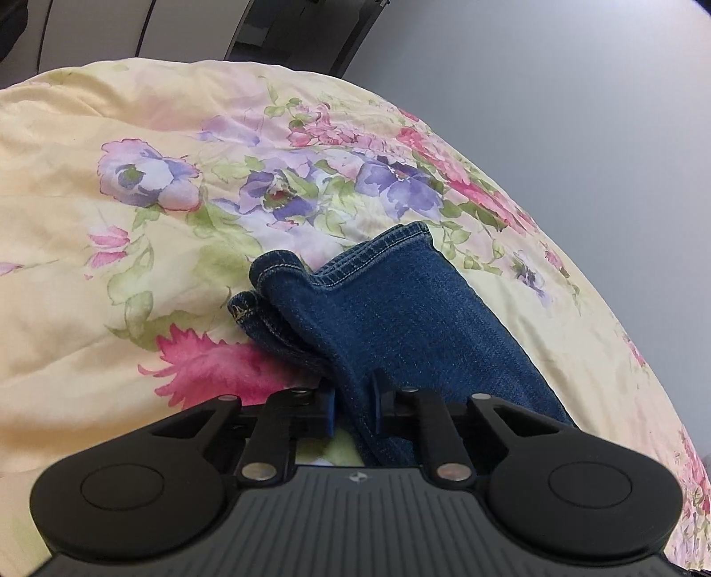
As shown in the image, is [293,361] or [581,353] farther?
[581,353]

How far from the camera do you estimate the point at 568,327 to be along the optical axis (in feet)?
1.14

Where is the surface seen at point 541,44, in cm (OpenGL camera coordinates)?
(97.5, 134.3, -115.8)

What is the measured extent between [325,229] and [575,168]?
166.3 centimetres

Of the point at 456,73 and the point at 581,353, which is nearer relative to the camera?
the point at 581,353

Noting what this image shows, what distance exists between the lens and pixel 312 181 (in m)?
0.26

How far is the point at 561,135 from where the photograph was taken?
4.255 feet

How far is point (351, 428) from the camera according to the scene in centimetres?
13.1

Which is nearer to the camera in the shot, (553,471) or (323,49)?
(553,471)

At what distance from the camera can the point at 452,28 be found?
1.41 m

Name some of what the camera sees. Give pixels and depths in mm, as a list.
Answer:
- pant leg (400, 320): 187 mm
- floral bedspread (133, 248): 135 mm

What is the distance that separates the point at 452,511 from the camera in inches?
1.90

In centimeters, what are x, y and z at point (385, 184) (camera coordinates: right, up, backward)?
(2.8, 11.2, -31.8)

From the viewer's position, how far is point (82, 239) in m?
0.12

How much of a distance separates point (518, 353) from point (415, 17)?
2216 millimetres

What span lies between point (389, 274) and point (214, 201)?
0.397 ft

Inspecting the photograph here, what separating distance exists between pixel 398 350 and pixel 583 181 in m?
1.70

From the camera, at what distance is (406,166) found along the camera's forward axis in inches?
14.35
